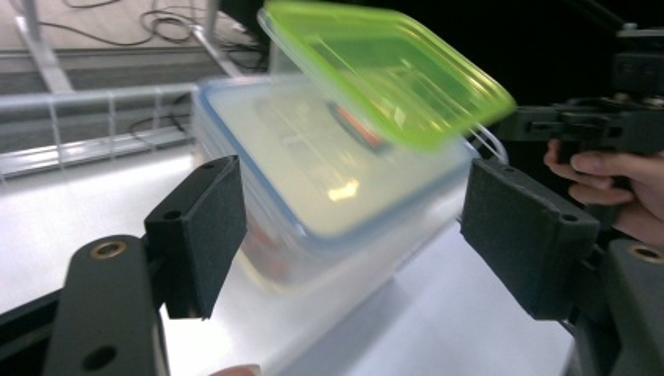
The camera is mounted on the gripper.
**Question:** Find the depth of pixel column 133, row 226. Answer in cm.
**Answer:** 39.1 cm.

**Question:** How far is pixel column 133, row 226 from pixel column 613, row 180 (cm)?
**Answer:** 48.9 cm.

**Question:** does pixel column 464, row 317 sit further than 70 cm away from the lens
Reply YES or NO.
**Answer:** NO.

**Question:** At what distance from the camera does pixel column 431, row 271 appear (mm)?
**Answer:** 553 mm.

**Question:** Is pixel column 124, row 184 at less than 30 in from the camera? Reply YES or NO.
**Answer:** YES.

